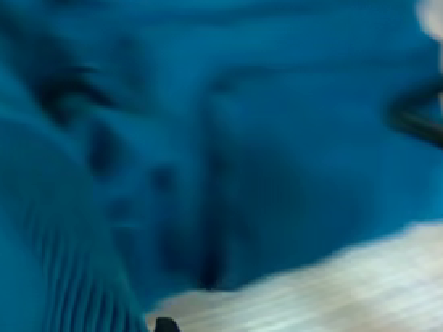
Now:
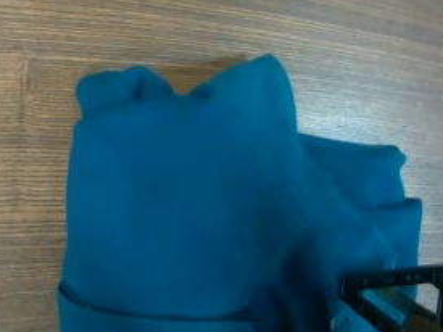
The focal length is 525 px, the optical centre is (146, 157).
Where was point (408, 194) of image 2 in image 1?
[433, 32]
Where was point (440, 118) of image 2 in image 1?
out of view
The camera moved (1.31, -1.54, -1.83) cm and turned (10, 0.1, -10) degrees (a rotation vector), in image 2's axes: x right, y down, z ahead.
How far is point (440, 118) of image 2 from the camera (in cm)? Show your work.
In image 1: out of view, so can't triangulate
Estimated depth ≈ 42.3 cm
